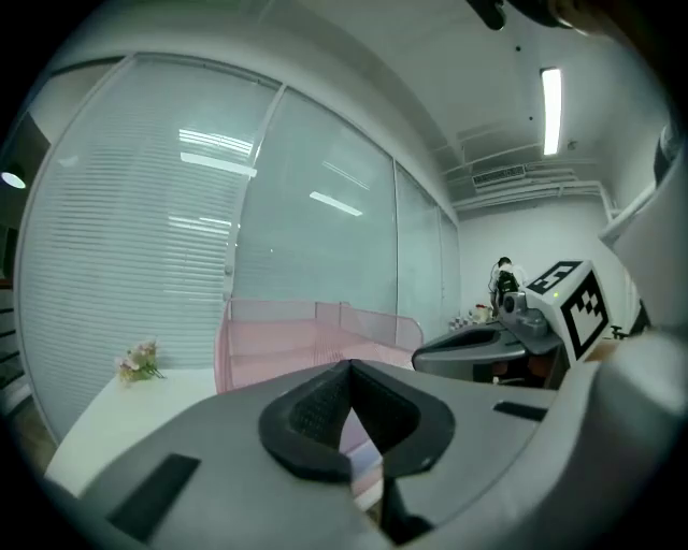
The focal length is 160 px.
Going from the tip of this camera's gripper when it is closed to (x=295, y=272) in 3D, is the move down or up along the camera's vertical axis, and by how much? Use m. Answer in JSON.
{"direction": "up", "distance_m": 0.078}

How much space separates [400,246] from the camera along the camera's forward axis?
1262 millimetres

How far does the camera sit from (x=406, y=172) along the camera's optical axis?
1.434 m

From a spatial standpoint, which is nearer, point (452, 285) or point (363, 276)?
point (363, 276)

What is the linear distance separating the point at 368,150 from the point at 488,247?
253.5cm

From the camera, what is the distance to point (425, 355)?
0.141 m

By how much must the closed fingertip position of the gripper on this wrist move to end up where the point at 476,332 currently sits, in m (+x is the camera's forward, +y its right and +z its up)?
(0.039, 0.140, -0.009)

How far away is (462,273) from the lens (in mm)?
2465

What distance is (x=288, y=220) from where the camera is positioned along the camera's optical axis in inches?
27.61

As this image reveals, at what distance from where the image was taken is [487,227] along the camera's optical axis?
2211 mm

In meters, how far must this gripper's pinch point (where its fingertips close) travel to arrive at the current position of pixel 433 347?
0.094

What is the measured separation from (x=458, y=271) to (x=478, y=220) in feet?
3.395

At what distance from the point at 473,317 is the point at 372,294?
171.7 cm

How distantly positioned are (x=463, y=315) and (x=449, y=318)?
1.994 ft

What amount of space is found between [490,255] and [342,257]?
2748 millimetres

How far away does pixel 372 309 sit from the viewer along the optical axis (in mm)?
1041

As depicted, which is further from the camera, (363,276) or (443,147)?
(443,147)

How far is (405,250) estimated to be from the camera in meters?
1.317

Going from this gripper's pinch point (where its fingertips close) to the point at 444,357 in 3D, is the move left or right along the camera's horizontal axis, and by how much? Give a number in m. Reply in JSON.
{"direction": "right", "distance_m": 0.081}

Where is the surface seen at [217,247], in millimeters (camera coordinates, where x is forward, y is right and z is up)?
(513, -478, 113)

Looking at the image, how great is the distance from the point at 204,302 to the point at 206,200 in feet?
1.277

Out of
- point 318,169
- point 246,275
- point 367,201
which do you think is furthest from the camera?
point 367,201

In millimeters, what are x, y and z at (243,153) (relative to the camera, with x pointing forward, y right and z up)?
(547, -453, 557)

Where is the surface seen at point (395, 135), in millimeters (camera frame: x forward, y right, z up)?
(1335, 519, 1483)

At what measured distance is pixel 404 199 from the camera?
4.481ft

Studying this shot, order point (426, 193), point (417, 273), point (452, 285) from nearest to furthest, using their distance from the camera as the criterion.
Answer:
point (417, 273) < point (426, 193) < point (452, 285)

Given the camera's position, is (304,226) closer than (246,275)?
No
